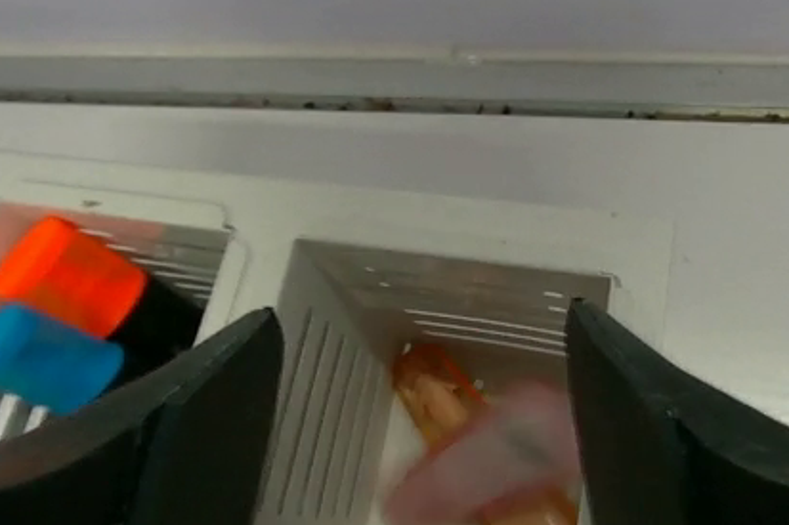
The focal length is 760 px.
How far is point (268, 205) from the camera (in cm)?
18.0
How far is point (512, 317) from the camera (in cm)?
19.8
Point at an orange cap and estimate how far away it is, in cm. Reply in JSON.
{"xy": [60, 270], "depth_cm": 19.7}
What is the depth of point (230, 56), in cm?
39.3
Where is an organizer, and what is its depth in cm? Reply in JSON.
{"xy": [365, 273], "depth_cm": 19.0}
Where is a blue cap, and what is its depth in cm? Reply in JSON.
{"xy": [31, 356], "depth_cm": 18.9}
